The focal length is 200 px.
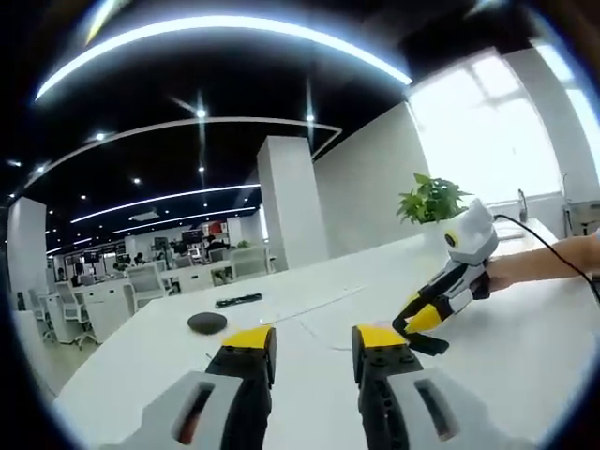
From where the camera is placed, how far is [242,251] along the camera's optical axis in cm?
208.8

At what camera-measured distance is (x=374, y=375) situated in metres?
0.065

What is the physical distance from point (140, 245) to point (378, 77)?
6.905m

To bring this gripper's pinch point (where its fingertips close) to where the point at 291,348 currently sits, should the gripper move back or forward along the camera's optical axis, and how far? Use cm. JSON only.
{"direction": "forward", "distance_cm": 15.2}

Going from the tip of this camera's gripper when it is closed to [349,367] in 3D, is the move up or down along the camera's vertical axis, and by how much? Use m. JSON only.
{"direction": "down", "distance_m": 0.107}

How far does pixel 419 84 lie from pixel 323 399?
3101mm

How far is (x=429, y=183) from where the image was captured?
2.542 ft

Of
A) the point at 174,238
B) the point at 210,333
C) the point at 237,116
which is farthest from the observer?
the point at 174,238

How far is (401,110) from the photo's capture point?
2.129m

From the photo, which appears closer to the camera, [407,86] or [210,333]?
[210,333]

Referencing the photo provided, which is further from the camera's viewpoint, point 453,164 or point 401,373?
point 453,164

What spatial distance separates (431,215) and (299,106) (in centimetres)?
260.8

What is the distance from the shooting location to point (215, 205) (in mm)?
5193

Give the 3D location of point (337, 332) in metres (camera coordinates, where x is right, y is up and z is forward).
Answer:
(0.046, -0.157, 0.306)

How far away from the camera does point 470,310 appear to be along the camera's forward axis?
233 mm

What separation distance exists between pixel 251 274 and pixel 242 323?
183.5 centimetres

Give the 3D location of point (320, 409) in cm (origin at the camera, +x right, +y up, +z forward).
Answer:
(0.9, -16.5, 14.0)

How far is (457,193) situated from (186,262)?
14.344 feet

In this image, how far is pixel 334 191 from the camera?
148.43 inches

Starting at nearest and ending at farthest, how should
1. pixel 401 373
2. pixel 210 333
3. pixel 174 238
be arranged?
pixel 401 373, pixel 210 333, pixel 174 238

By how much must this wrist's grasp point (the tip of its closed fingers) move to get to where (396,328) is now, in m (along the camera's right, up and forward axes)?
(0.129, -0.083, 0.129)

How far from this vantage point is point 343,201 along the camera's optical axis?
357.4 centimetres

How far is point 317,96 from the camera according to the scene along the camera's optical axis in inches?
89.21

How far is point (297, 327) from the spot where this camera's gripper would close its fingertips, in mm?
255

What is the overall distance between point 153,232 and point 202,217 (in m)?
1.750

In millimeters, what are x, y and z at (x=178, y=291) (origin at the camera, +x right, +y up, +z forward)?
(-1517, -601, 1856)
